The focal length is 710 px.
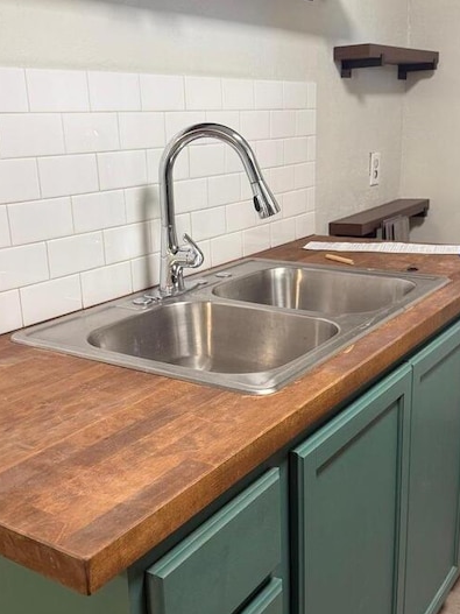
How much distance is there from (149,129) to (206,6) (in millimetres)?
388

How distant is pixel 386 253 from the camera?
2.02 m

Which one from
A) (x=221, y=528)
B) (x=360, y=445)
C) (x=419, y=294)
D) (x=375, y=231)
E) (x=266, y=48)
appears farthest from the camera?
(x=375, y=231)

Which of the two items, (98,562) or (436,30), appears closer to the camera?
(98,562)

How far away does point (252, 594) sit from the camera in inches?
38.0

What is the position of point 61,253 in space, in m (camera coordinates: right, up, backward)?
(-0.35, 0.11, -1.47)

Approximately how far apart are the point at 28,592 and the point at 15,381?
360 mm

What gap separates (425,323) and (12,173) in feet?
2.75

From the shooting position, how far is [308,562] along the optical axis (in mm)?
1085

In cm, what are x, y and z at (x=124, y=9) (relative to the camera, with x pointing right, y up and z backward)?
(-23, 64, -156)

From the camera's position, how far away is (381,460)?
51.7 inches

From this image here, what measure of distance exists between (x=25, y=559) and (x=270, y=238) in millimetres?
1532

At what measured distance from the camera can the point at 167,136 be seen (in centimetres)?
170

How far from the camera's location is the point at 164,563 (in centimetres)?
78

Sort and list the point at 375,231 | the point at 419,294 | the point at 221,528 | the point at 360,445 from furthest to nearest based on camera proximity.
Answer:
the point at 375,231 → the point at 419,294 → the point at 360,445 → the point at 221,528

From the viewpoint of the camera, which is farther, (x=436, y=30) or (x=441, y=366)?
(x=436, y=30)

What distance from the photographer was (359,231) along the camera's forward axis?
7.67 ft

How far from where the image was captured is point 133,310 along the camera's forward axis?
1.49m

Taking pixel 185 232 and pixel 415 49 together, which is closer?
pixel 185 232

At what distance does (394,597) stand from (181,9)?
1.41 meters

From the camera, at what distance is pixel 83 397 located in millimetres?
1034

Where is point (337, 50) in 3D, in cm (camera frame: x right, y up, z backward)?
(35, 83, -234)

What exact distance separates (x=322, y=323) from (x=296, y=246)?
0.81 m
